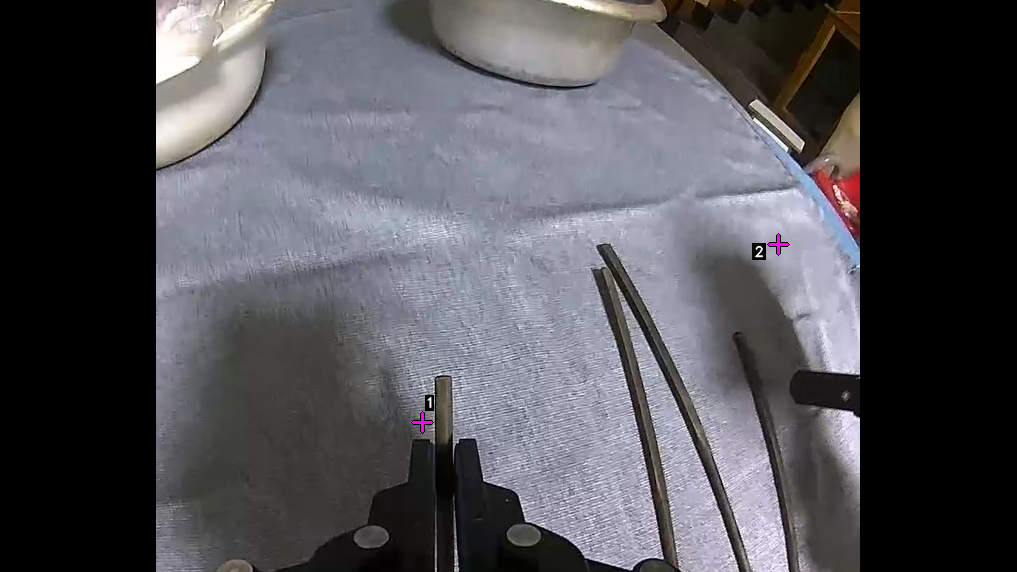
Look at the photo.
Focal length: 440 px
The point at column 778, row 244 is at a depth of 0.319 m.
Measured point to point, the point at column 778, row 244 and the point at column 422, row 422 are 0.321 m apart.
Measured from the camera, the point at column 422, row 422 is 0.172 m away.
